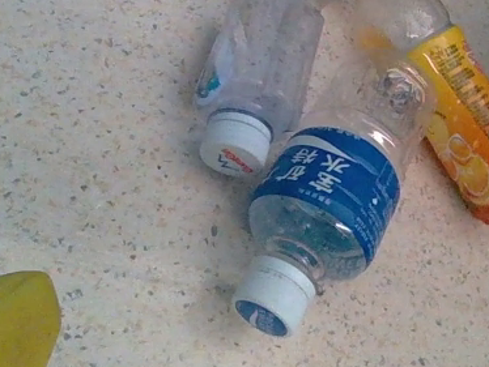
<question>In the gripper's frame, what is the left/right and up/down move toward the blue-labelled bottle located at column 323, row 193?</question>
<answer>Right: 0.7 cm; down: 5.7 cm.</answer>
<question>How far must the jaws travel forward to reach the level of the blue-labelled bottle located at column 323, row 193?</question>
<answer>About 11.2 cm.</answer>
